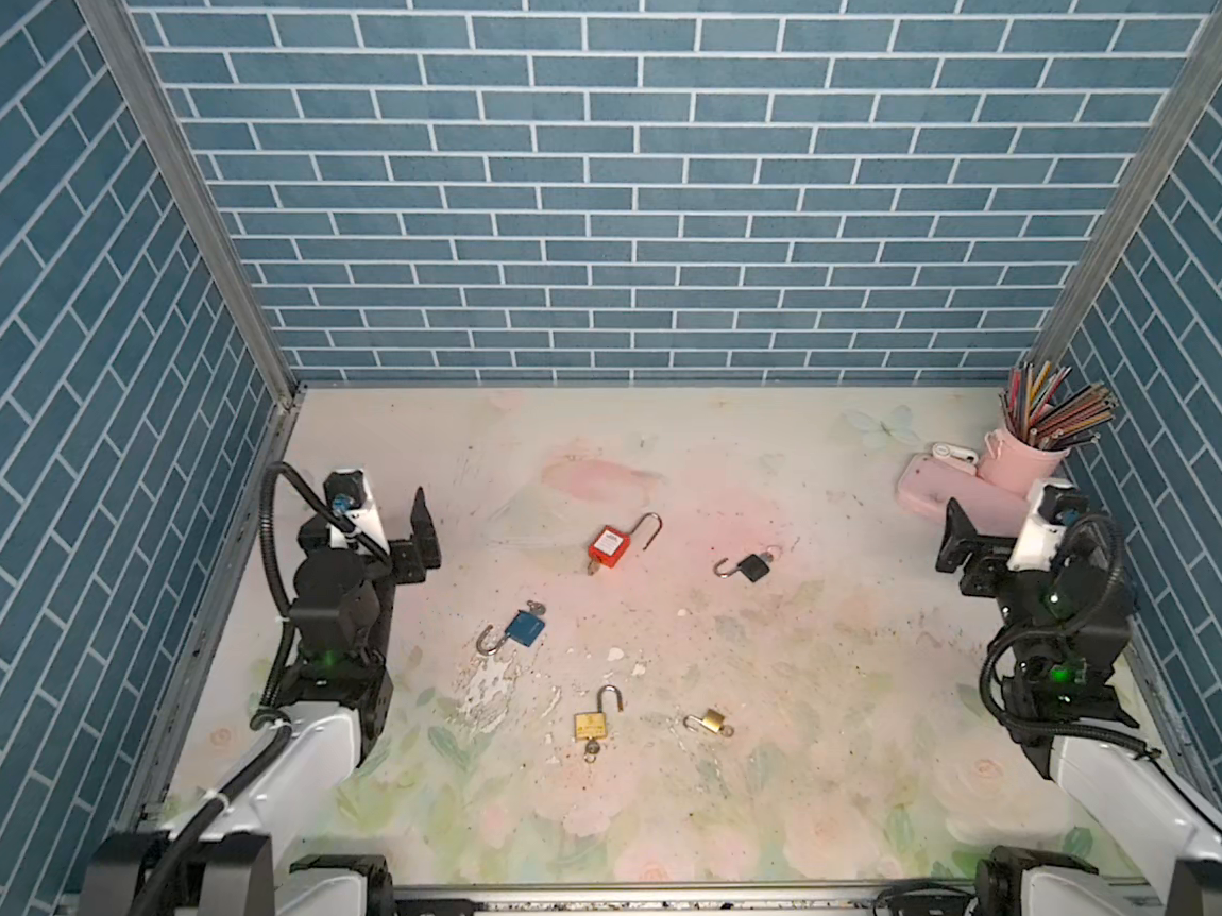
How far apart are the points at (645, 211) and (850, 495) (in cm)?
48.5
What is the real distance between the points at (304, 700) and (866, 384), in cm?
96.6
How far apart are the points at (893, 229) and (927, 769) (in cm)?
68.1
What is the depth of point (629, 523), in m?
1.06
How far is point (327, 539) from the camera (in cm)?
74.1
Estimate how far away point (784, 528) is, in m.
1.07
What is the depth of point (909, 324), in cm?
118.6
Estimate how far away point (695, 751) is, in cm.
87.6
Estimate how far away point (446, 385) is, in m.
1.28
